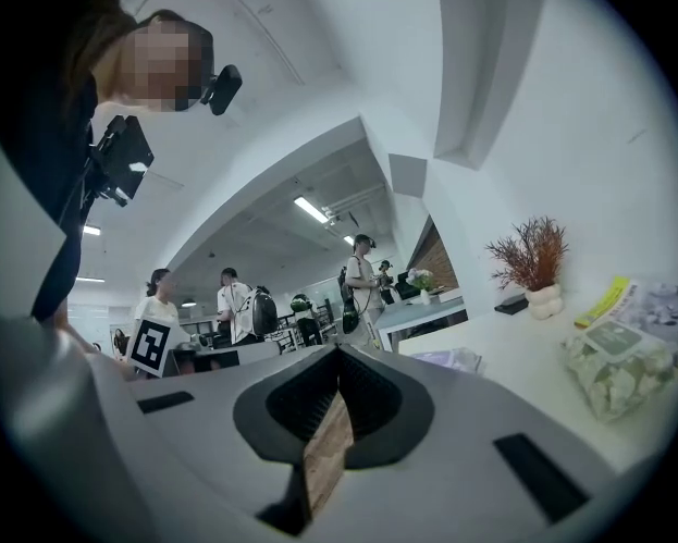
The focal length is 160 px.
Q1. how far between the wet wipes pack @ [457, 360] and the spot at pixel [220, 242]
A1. About 461 cm.

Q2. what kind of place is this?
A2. an indoor room with white walls and tables

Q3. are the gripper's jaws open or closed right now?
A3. the black jaws look mostly closed, with their tips together and a narrow gap nearer the camera.

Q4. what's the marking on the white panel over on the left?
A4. it has a black and white square marker printed on it, a bit like a simple qr code.

